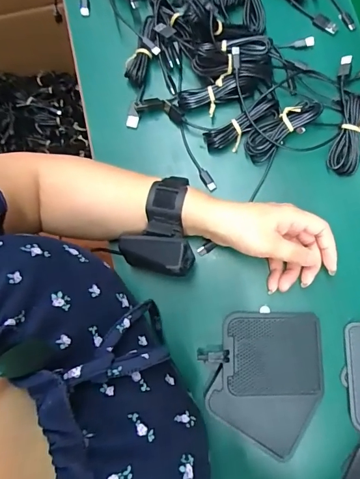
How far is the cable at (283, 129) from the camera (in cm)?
44.0
